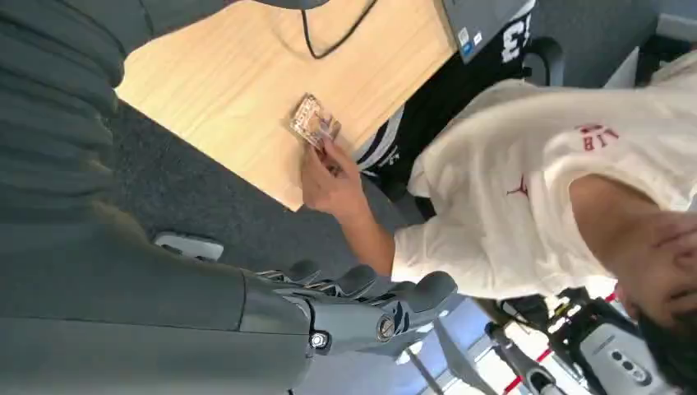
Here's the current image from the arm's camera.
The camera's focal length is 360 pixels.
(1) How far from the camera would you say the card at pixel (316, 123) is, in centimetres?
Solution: Approximately 51 cm.
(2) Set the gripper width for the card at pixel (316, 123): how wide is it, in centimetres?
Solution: Just about 5 cm.
